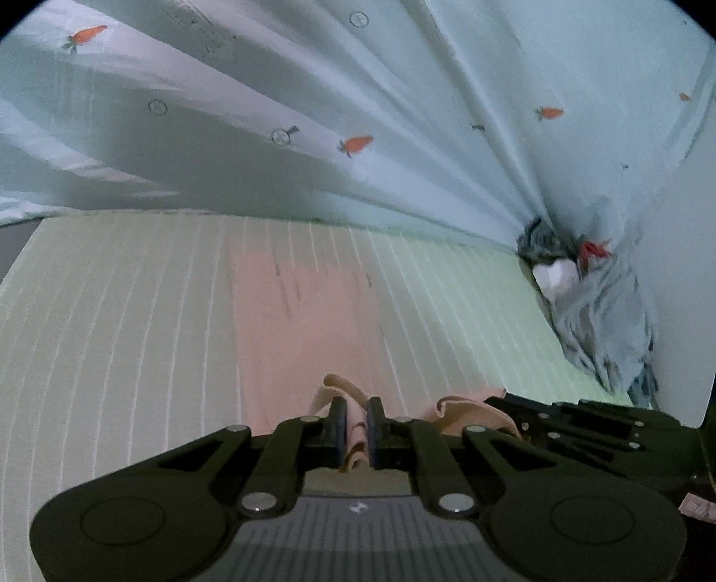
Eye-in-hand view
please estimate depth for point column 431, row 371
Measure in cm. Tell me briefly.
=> 44 cm from the camera.
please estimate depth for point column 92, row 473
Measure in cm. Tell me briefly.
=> 21 cm from the camera.
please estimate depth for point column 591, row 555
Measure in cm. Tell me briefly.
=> 3 cm from the camera.
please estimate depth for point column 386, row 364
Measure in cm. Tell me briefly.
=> 42 cm from the camera.
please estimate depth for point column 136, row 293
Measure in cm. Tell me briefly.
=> 36 cm from the camera.
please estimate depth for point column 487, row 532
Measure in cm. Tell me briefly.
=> 5 cm from the camera.
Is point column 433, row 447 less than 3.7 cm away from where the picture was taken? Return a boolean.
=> False
